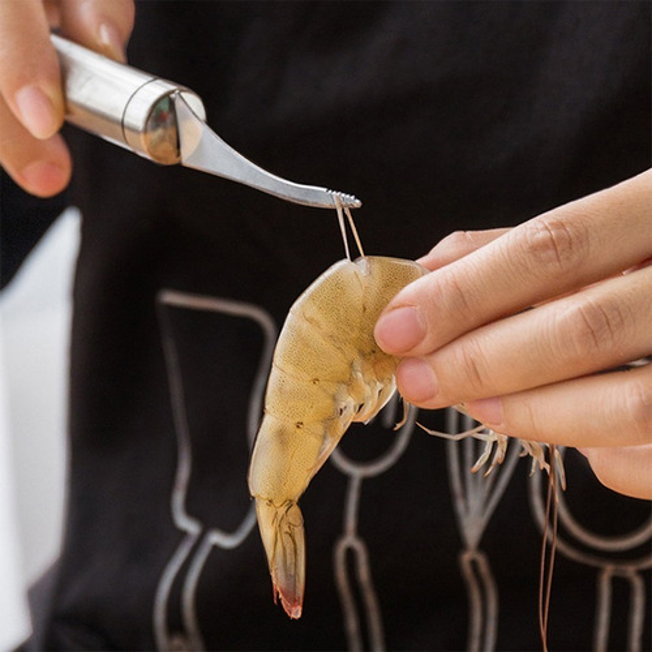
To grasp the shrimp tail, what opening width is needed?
0.8 centimeters
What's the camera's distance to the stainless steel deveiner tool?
32.2 centimeters
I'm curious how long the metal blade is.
4.2 centimeters
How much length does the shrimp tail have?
2.6 centimeters
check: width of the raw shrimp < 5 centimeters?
yes
